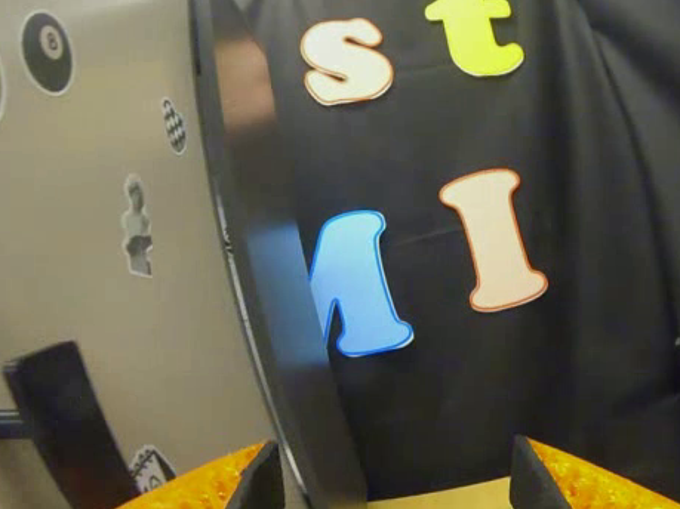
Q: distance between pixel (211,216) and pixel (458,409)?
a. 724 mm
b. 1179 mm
a. 724 mm
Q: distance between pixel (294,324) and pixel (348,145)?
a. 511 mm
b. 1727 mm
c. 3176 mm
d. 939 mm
a. 511 mm
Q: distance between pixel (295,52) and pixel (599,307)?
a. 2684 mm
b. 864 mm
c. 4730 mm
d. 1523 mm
b. 864 mm
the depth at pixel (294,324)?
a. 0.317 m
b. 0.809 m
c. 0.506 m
c. 0.506 m
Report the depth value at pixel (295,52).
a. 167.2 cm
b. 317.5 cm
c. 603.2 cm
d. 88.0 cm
d. 88.0 cm
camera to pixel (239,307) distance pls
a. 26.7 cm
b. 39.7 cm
b. 39.7 cm
